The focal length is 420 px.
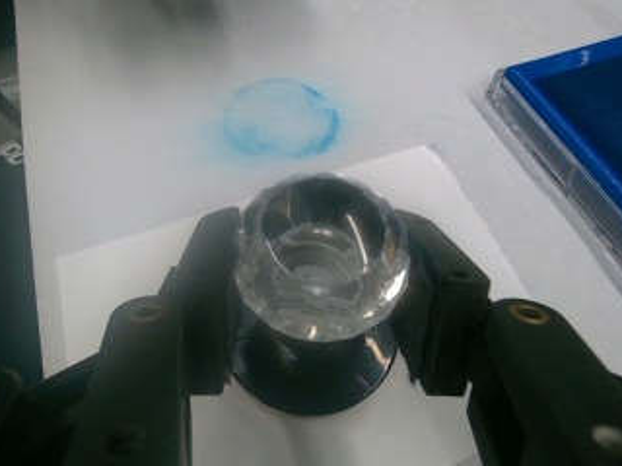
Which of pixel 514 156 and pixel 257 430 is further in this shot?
pixel 514 156

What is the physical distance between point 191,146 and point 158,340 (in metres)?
0.121

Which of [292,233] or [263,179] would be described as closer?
[292,233]

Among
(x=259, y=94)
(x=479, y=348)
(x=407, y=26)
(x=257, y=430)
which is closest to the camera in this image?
(x=479, y=348)

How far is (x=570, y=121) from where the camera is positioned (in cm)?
16.7

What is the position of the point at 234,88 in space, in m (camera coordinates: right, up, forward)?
(-0.034, 0.065, 0.186)

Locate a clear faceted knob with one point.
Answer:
(323, 255)

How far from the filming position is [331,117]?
0.180 meters

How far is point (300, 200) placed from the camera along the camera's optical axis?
9.2cm

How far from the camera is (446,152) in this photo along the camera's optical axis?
17.5 centimetres

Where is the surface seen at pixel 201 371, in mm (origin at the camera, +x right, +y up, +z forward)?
(-21, -26, 77)

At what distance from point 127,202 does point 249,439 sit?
0.312 ft

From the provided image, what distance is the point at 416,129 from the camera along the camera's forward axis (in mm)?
180

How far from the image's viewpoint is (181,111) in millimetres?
178

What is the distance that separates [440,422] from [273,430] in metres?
0.049

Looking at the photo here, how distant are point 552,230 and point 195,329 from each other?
0.456 ft

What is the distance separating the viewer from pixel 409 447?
0.402ft

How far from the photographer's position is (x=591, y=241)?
159 millimetres
